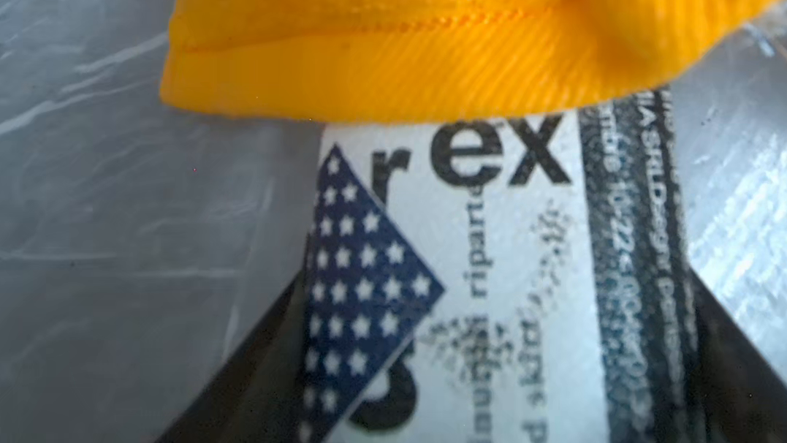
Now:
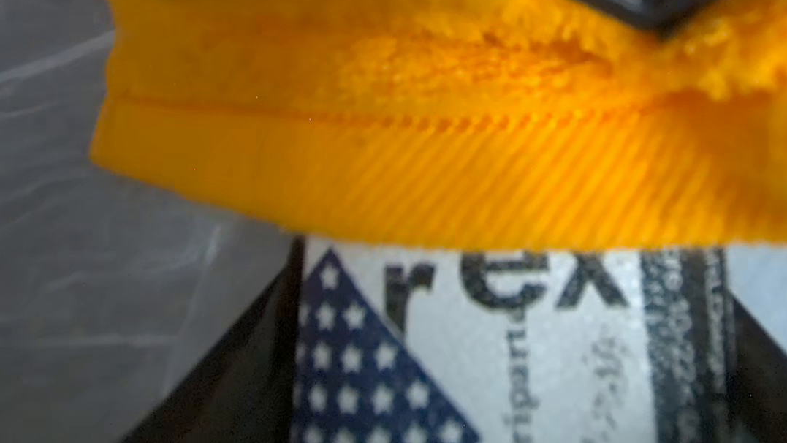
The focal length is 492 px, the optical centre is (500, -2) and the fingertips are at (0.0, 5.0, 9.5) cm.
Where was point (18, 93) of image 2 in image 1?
[116, 74]
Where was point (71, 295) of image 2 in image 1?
[159, 236]
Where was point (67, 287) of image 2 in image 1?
[156, 230]
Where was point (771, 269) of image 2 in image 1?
[745, 209]
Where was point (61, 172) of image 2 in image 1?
[149, 137]
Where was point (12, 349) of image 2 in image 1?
[116, 278]
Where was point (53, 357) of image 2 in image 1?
[147, 285]
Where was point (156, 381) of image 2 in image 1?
[226, 308]
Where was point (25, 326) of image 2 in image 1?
[125, 260]
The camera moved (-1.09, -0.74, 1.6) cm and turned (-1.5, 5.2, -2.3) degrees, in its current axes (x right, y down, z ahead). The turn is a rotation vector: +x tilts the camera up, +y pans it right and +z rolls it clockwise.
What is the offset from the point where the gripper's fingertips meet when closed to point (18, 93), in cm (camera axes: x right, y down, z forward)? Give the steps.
Same point in image 1: (116, 74)
Lens distortion: small
With the camera's turn undone = (116, 74) rotated by (1.5, -5.2, 2.3) degrees = (37, 49)
Shift in y = 49 - 93 = -44 px
Pixels from centre = 49 - (-2) = 51 px
Depth = (focal length * move down - pixels from centre * move ahead) / shift = (492 * (-0.74) - 51 * 1.6) / (-44) = (-364.08 - 81.6) / (-44) = -445.68 / (-44) = 10.1 cm
Right of the camera: about -9.9 cm
Down from the camera: about 1.8 cm
Offset = (right, down, depth) - fingertips = (-9.9, 1.8, 10.1) - (0.0, 5.0, 9.5) = (-9.9, -3.2, 0.6) cm
Between the fingers? no
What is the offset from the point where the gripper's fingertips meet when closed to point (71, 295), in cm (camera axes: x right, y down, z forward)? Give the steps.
Same point in image 1: (159, 236)
Lens distortion: small
With the camera's turn undone = (159, 236) rotated by (1.5, -5.2, 2.3) degrees = (83, 221)
Shift in y = 221 - 295 = -74 px
Pixels from centre = 221 - (-2) = 223 px
Depth = (focal length * move down - pixels from centre * move ahead) / shift = (492 * (-0.74) - 223 * 1.6) / (-74) = (-364.08 - 356.8) / (-74) = -720.88 / (-74) = 9.7 cm
Right of the camera: about -8.5 cm
Down from the camera: about 5.5 cm
Offset = (right, down, depth) - fingertips = (-8.5, 5.5, 9.7) - (0.0, 5.0, 9.5) = (-8.5, 0.5, 0.2) cm
Between the fingers? no
